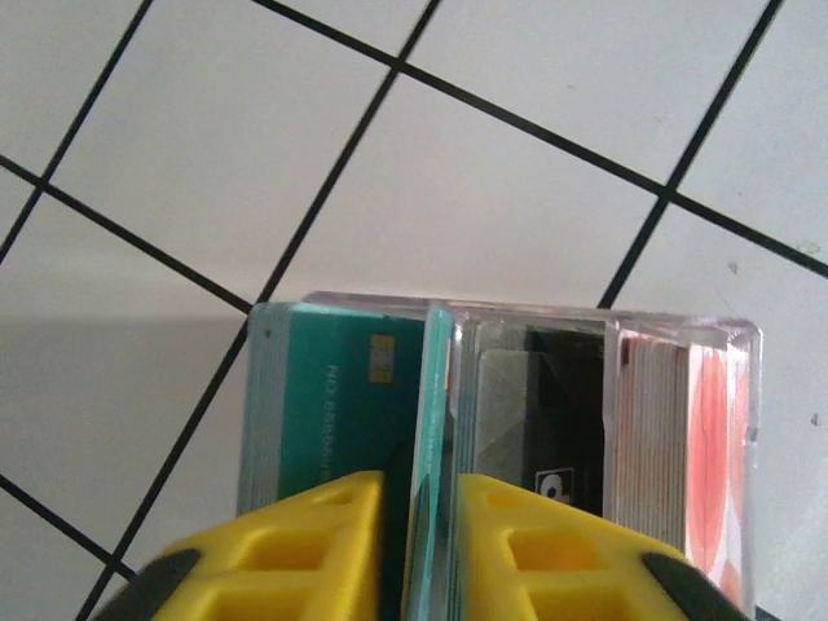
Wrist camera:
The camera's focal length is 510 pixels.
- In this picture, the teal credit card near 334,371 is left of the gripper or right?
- Left
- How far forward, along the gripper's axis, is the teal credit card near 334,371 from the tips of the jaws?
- Approx. 14 mm
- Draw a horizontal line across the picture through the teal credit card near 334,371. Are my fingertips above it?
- No
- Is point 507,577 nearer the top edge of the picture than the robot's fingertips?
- No
